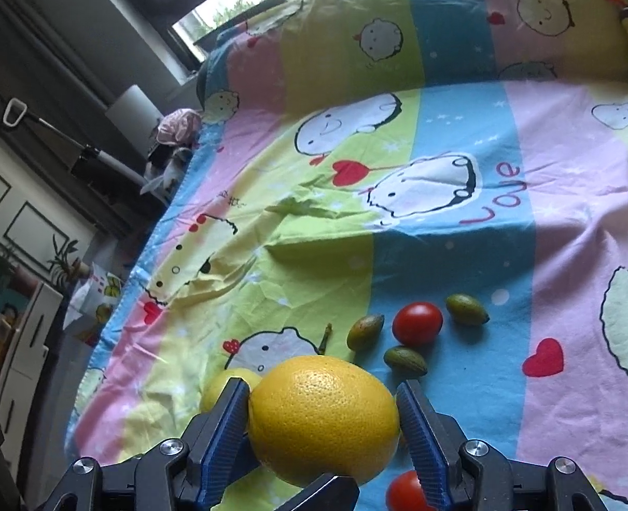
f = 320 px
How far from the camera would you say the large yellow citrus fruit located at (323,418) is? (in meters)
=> About 0.090 meters from the camera.
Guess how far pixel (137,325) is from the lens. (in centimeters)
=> I'd estimate 36.0 centimeters.
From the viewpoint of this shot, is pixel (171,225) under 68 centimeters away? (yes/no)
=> yes
